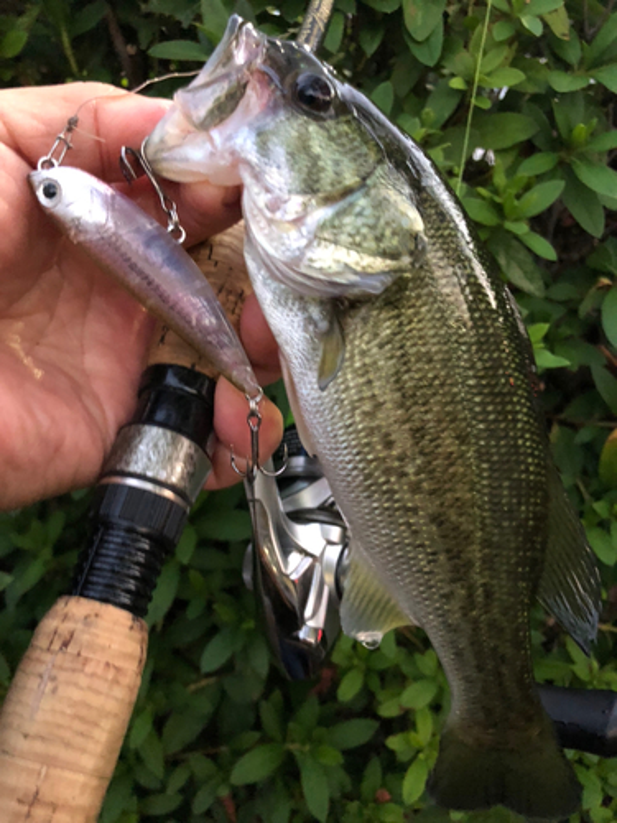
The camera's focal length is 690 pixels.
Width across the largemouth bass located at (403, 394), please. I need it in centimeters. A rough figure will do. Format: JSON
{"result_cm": 6}

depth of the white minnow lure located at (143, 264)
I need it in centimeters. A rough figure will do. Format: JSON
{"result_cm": 16}

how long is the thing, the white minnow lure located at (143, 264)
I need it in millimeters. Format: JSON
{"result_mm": 73}

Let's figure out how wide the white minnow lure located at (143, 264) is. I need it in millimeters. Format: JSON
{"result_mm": 16}

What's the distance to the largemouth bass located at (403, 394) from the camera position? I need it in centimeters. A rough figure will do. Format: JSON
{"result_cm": 17}

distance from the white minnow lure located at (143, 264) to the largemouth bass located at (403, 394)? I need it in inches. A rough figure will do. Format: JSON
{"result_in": 3}

